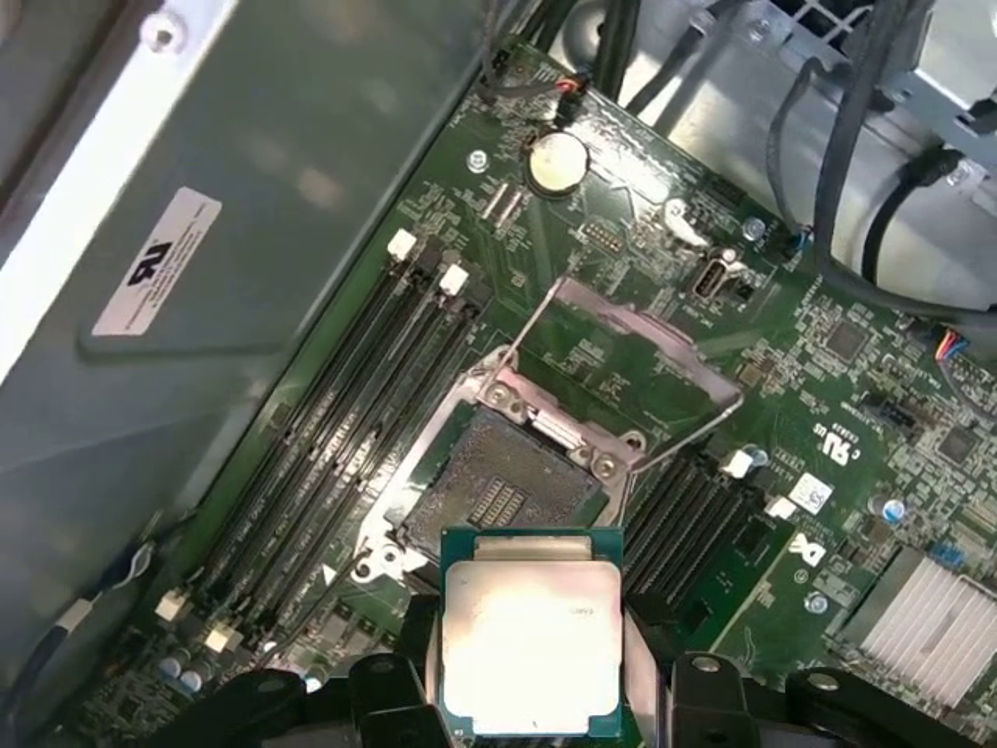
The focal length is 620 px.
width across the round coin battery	0.02 m
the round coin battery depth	0.21 m
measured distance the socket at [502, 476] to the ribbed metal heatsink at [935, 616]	0.17 m
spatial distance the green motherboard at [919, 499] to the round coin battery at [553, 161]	0.19 m
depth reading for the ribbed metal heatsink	0.22 m
